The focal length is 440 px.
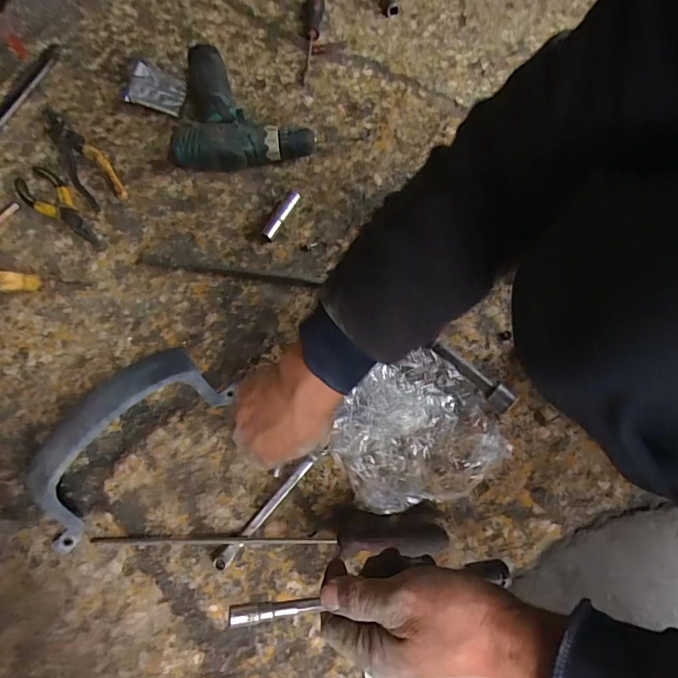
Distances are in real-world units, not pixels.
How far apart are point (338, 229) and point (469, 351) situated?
0.240m

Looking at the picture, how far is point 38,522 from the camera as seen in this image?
18.08 inches

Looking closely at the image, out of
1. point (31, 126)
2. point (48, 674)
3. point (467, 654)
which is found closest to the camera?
point (467, 654)

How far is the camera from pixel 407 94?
2.332 feet

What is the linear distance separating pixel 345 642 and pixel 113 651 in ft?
0.918

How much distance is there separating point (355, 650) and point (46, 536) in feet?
1.179

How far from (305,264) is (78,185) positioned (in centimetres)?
33.9

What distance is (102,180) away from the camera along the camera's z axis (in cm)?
61.8

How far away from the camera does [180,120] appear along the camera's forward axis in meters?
0.658

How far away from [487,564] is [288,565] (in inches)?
7.86

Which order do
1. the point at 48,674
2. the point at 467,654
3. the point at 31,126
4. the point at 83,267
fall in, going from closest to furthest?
the point at 467,654 < the point at 48,674 < the point at 83,267 < the point at 31,126

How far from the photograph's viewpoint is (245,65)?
2.361 feet

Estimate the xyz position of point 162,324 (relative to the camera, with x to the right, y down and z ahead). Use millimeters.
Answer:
(-215, -17, 540)

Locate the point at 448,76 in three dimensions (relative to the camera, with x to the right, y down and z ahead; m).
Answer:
(0.181, -0.432, 0.733)

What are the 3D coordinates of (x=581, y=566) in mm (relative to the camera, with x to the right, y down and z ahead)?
(244, 229, 447)

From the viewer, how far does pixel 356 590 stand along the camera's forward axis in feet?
0.899

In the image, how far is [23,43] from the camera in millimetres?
715

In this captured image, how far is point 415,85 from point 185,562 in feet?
2.441

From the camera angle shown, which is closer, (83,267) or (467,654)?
(467,654)

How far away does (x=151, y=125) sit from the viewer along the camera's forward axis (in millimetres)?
659

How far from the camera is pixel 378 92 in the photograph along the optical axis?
27.75 inches

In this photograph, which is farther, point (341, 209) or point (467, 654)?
point (341, 209)

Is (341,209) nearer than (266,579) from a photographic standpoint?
No
